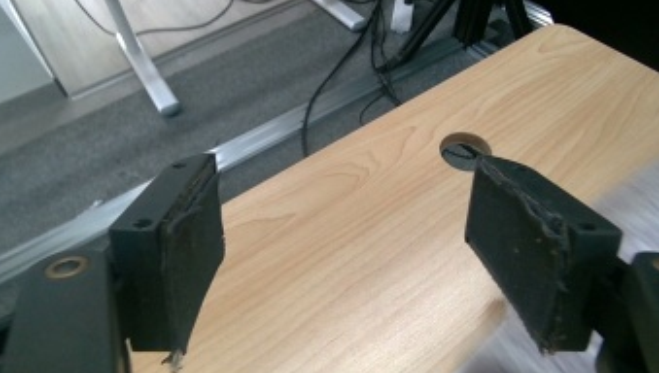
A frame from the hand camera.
The depth of point (372, 94) is 1.390 metres.
Point (475, 33) appears at a camera distance of 1.467 metres.
As the crow flies, point (310, 43) to point (475, 33) is 0.579 metres.
Point (216, 368) sits 0.295 metres from the camera.
